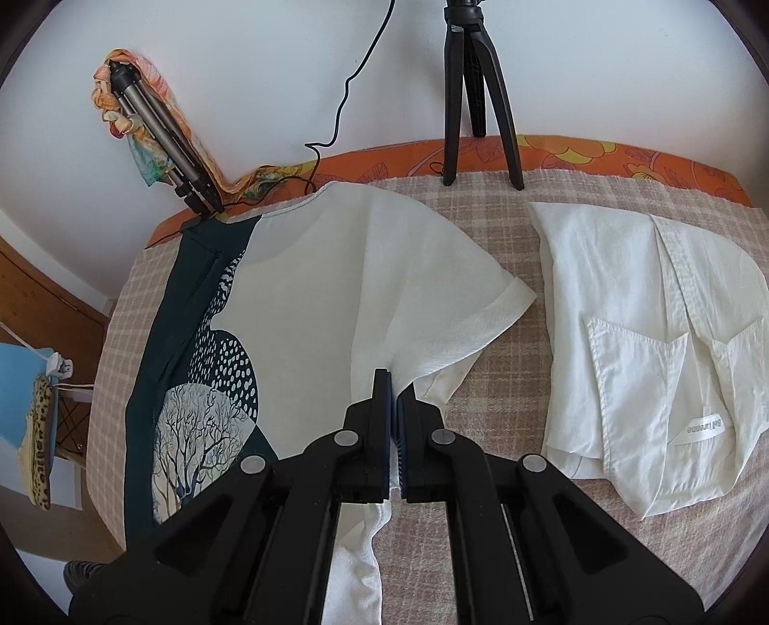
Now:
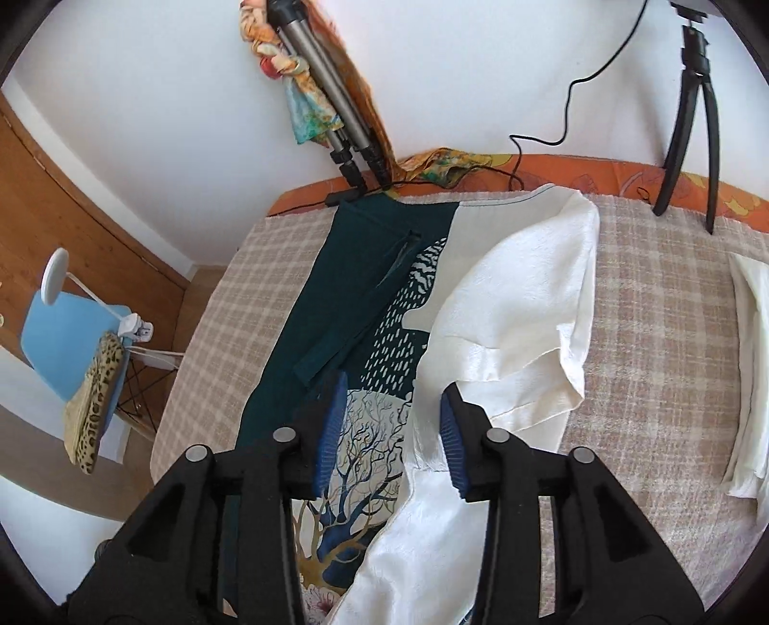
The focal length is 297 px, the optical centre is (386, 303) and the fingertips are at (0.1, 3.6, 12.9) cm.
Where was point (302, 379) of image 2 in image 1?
[154, 380]
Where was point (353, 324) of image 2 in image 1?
[181, 332]
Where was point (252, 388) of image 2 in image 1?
[130, 395]
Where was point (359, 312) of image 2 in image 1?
[184, 321]
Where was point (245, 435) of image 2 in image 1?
[129, 434]
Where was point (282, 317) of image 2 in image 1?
[147, 335]
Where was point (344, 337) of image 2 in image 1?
[176, 342]
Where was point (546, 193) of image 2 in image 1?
[325, 191]
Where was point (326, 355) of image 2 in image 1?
[166, 358]
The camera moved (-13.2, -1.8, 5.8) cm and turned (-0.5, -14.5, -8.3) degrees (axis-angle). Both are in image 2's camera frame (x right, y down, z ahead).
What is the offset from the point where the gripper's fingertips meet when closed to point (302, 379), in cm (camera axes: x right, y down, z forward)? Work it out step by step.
Same point in image 1: (154, 380)
Lens distortion: too large to triangulate
Depth by eye ≈ 26.7 cm
Right of the camera ≈ -8.0 cm
Down from the camera ≈ 7.1 cm
From the fingertips = (right, down, depth) - fingertips = (-8.0, 7.1, 26.7) - (0.1, 3.6, 12.9) = (-8.1, 3.5, 13.8) cm
Would the fingertips close on that exact spot? no
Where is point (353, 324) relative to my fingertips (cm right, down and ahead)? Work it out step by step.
Same point in image 1: (181, 332)
Lens distortion: too large to triangulate
Depth by eye ≈ 27.9 cm
Right of the camera = (x - centre x) × depth / focal length = (353 - 386) × 27.9 / 297 = -3.1 cm
Down from the camera = (y - centre y) × depth / focal length = (324 - 303) × 27.9 / 297 = 2.0 cm
From the fingertips = (right, down, depth) - fingertips = (-3.1, 2.0, 27.9) - (0.1, 3.6, 12.9) = (-3.2, -1.6, 15.0) cm
Would the fingertips close on that exact spot? no
